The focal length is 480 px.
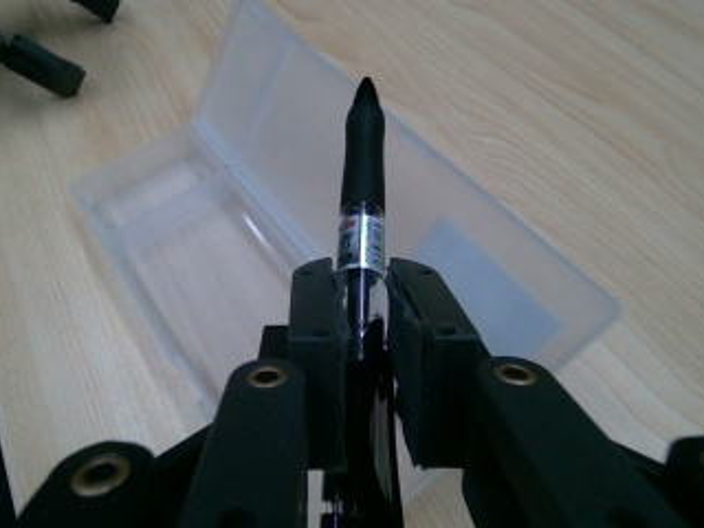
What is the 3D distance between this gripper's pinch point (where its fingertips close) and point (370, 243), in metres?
0.018

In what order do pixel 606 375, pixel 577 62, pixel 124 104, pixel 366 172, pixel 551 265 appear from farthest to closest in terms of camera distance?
pixel 577 62 > pixel 124 104 > pixel 551 265 > pixel 606 375 > pixel 366 172

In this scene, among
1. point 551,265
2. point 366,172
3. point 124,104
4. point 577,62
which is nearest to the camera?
point 366,172

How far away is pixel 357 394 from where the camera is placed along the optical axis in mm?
87

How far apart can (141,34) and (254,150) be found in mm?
148

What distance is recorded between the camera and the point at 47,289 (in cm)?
22.3

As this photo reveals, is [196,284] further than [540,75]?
No

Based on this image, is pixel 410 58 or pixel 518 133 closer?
pixel 518 133

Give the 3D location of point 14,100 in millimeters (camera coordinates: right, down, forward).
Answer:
(-217, -105, 291)

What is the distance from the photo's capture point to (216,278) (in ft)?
0.747

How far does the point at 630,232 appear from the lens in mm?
244

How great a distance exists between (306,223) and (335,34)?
0.518 ft

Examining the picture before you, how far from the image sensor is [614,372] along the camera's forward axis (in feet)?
0.681

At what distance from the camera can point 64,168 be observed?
26.3 centimetres

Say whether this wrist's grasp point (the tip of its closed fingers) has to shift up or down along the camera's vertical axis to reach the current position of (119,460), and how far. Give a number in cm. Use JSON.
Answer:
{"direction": "down", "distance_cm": 1.7}

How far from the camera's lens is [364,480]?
0.267 ft

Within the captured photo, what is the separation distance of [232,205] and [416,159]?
0.104 metres

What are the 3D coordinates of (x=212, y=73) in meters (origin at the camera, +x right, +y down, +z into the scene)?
(-0.088, -0.120, 0.295)

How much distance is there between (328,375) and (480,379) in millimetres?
22

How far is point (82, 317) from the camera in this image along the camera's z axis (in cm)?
21.6

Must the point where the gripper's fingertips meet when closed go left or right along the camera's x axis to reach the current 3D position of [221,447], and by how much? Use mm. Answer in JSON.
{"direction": "left", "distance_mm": 16}

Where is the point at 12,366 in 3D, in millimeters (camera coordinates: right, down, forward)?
(-152, 46, 203)

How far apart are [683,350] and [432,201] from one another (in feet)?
0.421

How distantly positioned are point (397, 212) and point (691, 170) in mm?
160

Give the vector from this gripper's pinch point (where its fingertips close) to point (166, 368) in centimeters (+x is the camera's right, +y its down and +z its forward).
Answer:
(-8.3, 3.9, 9.2)

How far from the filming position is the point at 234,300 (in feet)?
0.728

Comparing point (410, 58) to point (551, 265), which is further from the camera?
point (410, 58)
